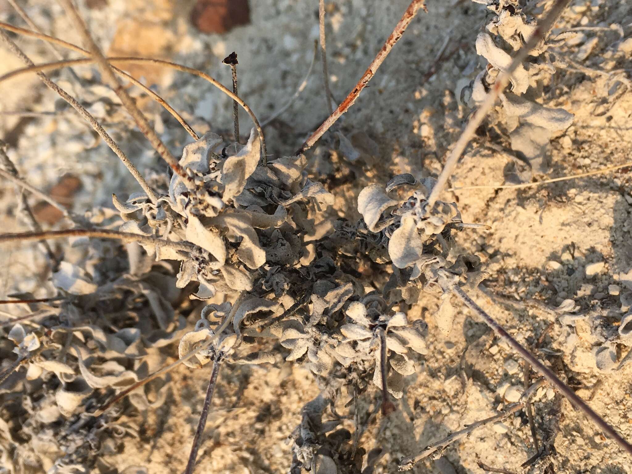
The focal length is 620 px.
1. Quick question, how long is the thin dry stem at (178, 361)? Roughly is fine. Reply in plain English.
around 0.05 m
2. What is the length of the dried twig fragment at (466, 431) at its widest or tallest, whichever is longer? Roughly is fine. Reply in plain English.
close to 0.05 m
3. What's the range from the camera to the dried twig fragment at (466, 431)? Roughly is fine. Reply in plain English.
Estimated at 0.17 m.
